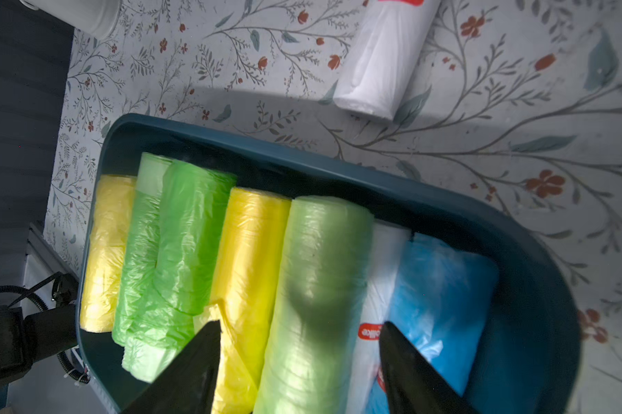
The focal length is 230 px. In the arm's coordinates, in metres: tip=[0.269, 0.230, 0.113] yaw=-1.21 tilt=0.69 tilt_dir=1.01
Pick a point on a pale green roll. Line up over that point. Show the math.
Pale green roll: pixel (321, 268)
Going straight down, the gripper lands at: (318, 320)
Offset right in the image ≈ 0.001 m
Offset up in the image ≈ 0.023 m
Image right, in the arm's axes = (cos(yaw), sin(yaw)) = (cos(-1.21), sin(-1.21)) = (0.353, -0.936)
Image up, in the arm's axes = (-sin(yaw), cos(yaw)) = (0.936, 0.353)
Move = offset right × image right + offset up × image up = 0.001 × (0.353, -0.936) + 0.023 × (0.936, 0.353) = (0.022, 0.007) m
Target = tip + move = (0.269, 0.230) + (0.022, 0.007) = (0.291, 0.237) m
Distance to move = √(0.022² + 0.007²) = 0.023 m
Lined up before the move (within 0.02 m)? 0.023 ≥ 0.02, so no
